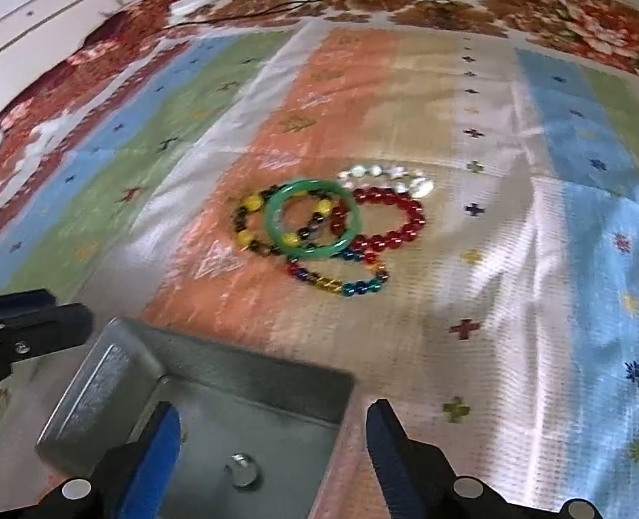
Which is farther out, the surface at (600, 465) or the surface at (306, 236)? I'd go with the surface at (306, 236).
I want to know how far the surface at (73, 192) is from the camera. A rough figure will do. It's 16 in away.
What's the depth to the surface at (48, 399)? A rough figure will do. 9 in from the camera.
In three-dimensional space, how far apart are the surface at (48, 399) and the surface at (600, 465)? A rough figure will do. Estimated: 15 in.
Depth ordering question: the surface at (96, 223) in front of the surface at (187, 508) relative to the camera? no
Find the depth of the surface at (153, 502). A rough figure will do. It's roughly 3 in from the lens.
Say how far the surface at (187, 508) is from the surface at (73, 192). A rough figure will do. Just about 16 in.
